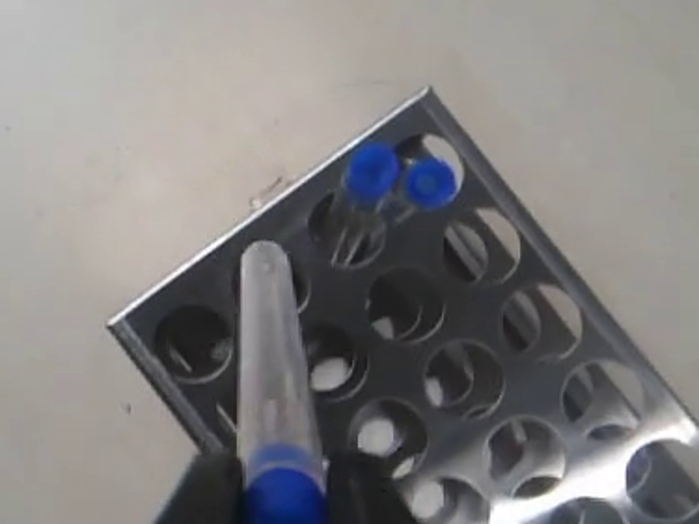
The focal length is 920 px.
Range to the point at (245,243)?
24.0 cm
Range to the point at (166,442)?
31.5 cm
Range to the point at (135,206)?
32.2 cm
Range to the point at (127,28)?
32.8 cm
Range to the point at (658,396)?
24.5 cm
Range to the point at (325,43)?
33.4 cm
